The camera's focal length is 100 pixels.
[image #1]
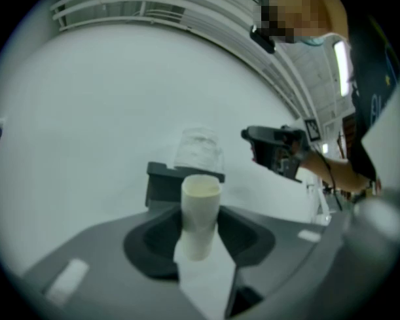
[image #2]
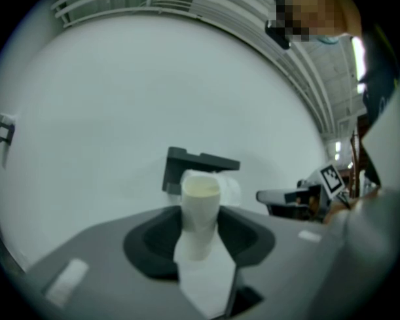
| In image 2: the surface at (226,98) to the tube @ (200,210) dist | 42.4cm. |
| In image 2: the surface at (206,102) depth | 32.4cm. |
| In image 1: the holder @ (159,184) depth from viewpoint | 24.2cm. |
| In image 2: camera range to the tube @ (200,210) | 8.1cm. |
